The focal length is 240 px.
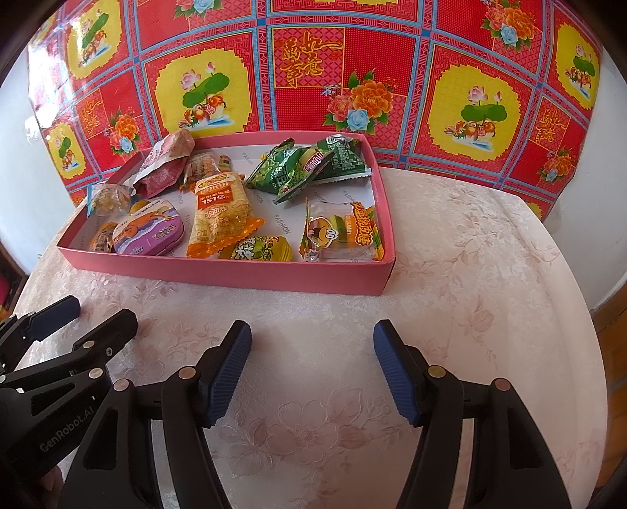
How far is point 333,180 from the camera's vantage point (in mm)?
189

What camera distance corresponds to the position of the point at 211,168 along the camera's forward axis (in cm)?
20.8

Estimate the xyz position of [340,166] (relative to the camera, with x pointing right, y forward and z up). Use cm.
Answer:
(2.1, 18.4, 7.8)

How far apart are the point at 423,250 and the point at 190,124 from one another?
267 millimetres

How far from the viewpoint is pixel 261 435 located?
0.09m

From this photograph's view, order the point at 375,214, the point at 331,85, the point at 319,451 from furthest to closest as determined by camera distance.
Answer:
1. the point at 331,85
2. the point at 375,214
3. the point at 319,451

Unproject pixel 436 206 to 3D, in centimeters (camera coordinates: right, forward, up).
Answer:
(11.0, 19.4, 5.1)

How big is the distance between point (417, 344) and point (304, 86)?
0.23 meters

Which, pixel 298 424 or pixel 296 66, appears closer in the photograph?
pixel 298 424

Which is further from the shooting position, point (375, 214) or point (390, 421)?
point (375, 214)

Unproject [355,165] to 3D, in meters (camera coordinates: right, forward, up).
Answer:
(0.034, 0.183, 0.079)

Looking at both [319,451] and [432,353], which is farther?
[432,353]

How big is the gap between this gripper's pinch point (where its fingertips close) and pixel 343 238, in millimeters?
53

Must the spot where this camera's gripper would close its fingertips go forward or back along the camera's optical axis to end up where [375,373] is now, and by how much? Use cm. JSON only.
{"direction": "back", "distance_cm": 2.0}

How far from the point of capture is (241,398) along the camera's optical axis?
0.327 feet

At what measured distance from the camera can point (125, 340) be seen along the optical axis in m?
0.10

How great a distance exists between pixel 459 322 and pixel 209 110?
292mm

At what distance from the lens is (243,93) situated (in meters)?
0.19

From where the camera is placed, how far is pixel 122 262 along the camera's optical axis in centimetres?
12.4

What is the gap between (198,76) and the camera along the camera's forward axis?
0.17 m

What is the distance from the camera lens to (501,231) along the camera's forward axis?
0.17m

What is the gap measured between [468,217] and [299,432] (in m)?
0.21

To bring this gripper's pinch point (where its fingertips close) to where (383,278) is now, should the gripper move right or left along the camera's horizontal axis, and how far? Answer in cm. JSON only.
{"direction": "right", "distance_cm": 3.5}

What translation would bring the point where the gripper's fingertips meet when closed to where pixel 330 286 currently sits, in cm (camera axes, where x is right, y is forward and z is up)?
(0.8, 0.0, 2.4)

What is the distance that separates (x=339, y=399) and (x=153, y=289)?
13.4cm

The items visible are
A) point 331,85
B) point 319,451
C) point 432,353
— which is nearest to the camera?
point 319,451
